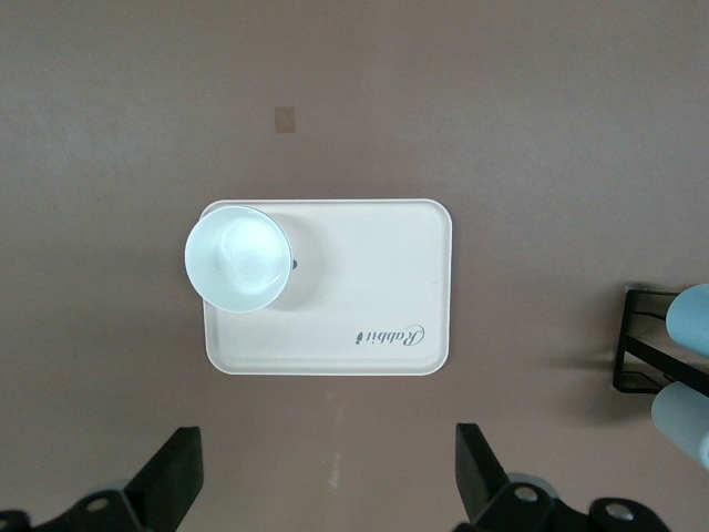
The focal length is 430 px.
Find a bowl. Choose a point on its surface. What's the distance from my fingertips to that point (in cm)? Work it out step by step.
Where the fingertips would meet: at (331, 433), depth ≈ 16.4 cm
Bowl: at (239, 257), depth ≈ 51.7 cm
Ahead = object depth - fingertip depth = 51.7 - 16.4 = 35.3 cm
Right of the fingertips ≈ -13.2 cm
Down from the fingertips ≈ -7.8 cm
Distance = √(ahead² + right² + down²) = √(35.3² + (-13.2)² + (-7.8)²) = 38.5 cm
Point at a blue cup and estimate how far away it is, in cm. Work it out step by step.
Position in the image: (691, 317)
Edge pixels: (687, 289), (687, 348)
Size in pixels = 348 - 289 = 59 px
Actual size ≈ 6.1 cm
Distance from the camera = focal length × actual size / size in pixels = 430 × 6.1 / 59 = 44.5 cm
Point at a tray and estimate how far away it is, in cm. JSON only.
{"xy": [367, 298], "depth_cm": 53.5}
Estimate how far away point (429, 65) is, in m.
0.49
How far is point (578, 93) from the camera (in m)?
0.49
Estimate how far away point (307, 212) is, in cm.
52.1
